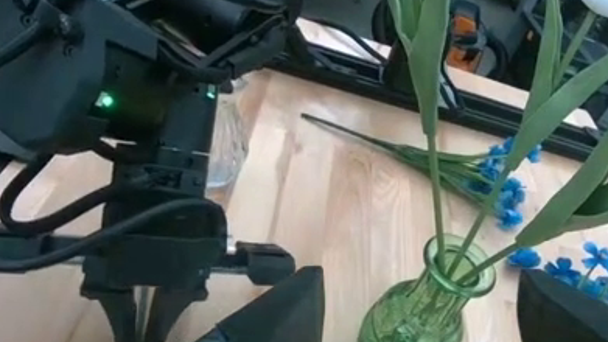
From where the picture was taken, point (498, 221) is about 561mm away.
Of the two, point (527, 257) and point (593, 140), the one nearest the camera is point (527, 257).
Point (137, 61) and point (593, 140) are 721mm apart.
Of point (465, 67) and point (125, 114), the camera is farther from point (465, 67).
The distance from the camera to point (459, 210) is 560mm.
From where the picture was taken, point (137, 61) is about 261mm away.
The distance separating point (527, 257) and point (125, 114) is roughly 414mm.
